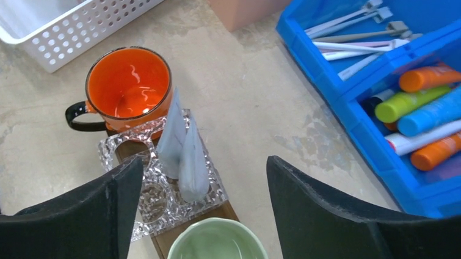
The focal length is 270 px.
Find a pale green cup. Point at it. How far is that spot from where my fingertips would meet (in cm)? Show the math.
Where the fingertips would meet: pixel (204, 160), depth ≈ 15.0 cm
Pale green cup: pixel (217, 248), depth ≈ 26.7 cm
Ahead = object depth - fingertip depth = 26.7 - 15.0 = 11.7 cm
Right of the fingertips ≈ 1.2 cm
Down from the fingertips ≈ 10.1 cm
Total distance = √(ahead² + right² + down²) = √(11.7² + 1.2² + 10.1²) = 15.5 cm
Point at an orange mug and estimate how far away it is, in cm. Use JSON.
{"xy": [129, 76], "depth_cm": 32.7}
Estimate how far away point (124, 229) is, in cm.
11.7
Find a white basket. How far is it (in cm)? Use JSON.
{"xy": [35, 16], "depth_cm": 43.1}
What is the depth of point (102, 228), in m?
0.092
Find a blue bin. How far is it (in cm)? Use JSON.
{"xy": [425, 192], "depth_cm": 30.0}
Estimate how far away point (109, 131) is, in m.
0.330
